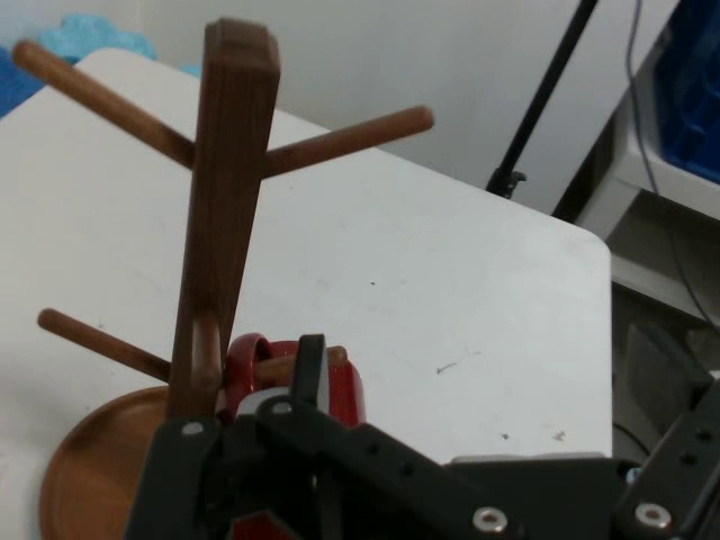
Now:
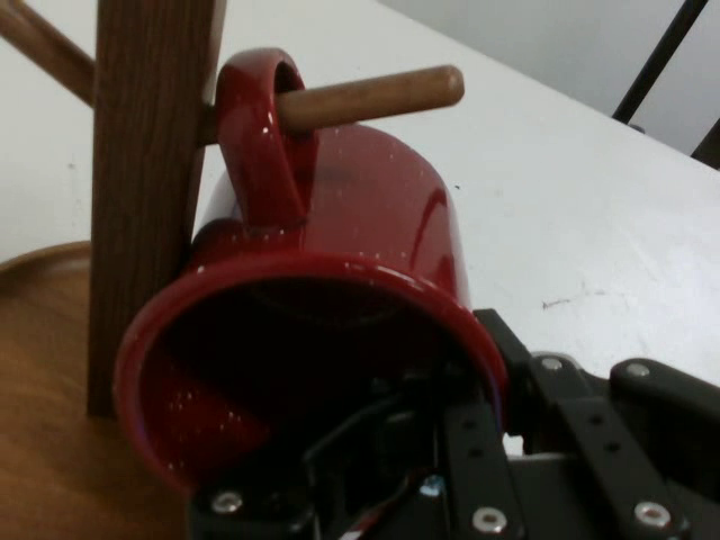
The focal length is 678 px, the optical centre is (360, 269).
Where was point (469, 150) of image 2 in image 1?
[381, 246]
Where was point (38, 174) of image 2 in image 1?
hidden
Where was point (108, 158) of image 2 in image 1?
[172, 406]
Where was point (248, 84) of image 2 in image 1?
[241, 371]
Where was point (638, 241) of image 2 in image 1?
[507, 302]
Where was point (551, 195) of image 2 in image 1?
[443, 274]
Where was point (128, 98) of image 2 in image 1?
[183, 385]
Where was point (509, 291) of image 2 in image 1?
[413, 364]
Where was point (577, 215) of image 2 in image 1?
[462, 289]
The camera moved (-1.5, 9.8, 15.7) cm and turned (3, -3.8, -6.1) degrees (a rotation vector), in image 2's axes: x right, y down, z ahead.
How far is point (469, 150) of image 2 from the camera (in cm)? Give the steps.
Same point in image 1: (381, 246)
Lens distortion: small
Without the rotation = (381, 246) rotated by (-3, 3.8, 6.1) degrees = (427, 286)
Shift in y = 286 - 150 = 136 px
Pixels from centre = 286 - 269 = 17 px
Depth = (focal length * move down - pixels from centre * move ahead) / shift = (678 * 9.8 - 17 * 15.7) / 136 = (6644.4 - 266.9) / 136 = 6377.5 / 136 = 46.9 cm
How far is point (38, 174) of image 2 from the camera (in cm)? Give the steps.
Same point in image 1: hidden, so can't triangulate
Depth by eye ≈ 33.1 cm
